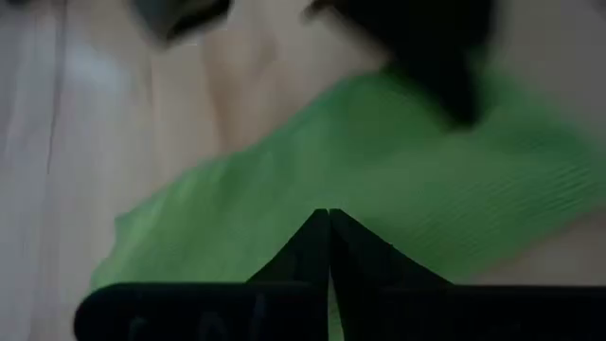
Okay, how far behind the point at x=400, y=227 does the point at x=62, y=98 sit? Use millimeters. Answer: 112mm
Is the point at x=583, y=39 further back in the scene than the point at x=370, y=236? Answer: yes
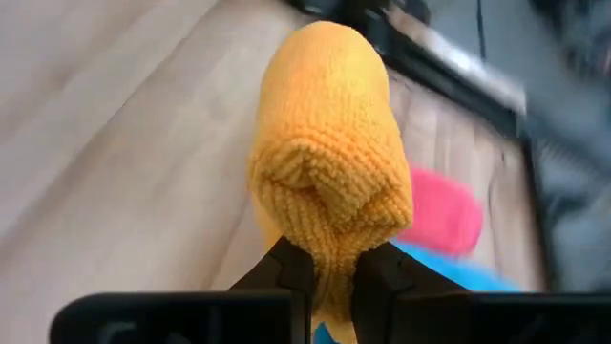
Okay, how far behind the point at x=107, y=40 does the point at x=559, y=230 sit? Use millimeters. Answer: 145mm
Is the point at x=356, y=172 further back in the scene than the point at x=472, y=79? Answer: no
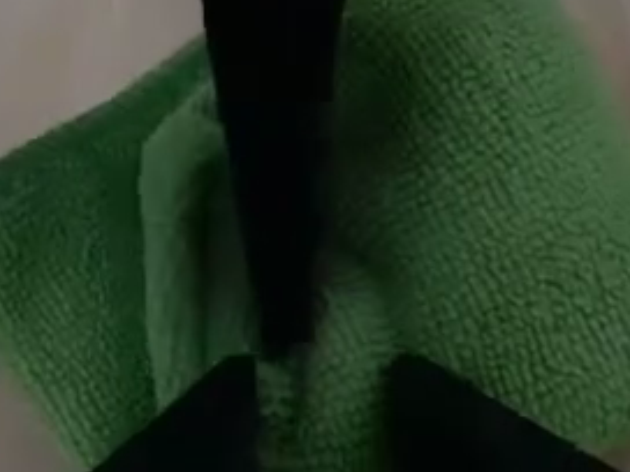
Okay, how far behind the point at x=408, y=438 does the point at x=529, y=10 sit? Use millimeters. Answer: 29mm
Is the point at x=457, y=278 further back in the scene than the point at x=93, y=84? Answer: no
